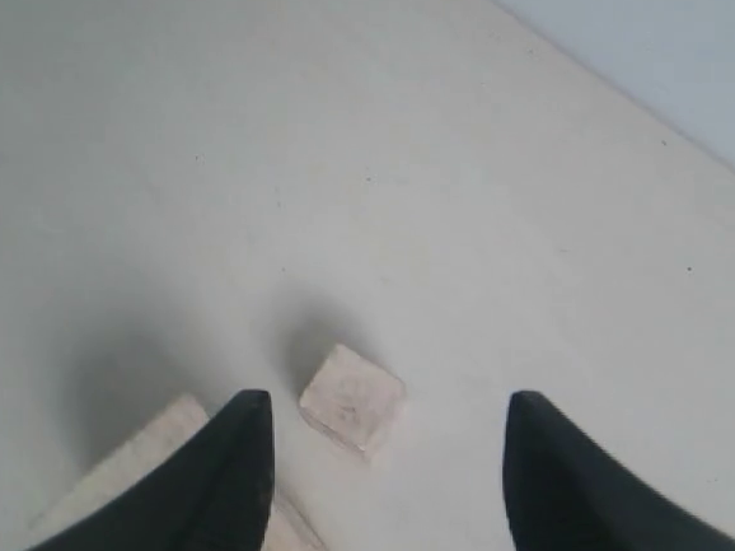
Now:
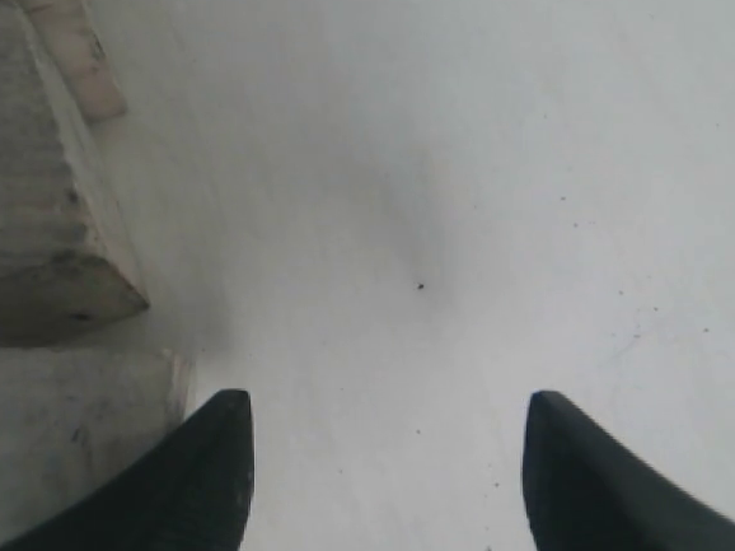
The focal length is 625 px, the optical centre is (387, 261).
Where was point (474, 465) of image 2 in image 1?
out of view
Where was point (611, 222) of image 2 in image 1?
out of view
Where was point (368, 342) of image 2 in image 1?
out of view
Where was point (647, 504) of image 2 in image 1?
on the gripper
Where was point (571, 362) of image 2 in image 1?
out of view
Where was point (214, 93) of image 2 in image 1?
out of view
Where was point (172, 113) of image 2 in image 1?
out of view
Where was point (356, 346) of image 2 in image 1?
out of view
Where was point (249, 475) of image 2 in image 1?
on the gripper
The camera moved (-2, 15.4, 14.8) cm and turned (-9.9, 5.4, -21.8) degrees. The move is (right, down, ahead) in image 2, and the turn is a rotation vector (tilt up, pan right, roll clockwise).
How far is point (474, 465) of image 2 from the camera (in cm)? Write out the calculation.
In image 1: out of view, so can't triangulate
Depth ≈ 15.0 cm
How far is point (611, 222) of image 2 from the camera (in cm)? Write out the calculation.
In image 1: out of view, so can't triangulate
Depth ≈ 17.4 cm
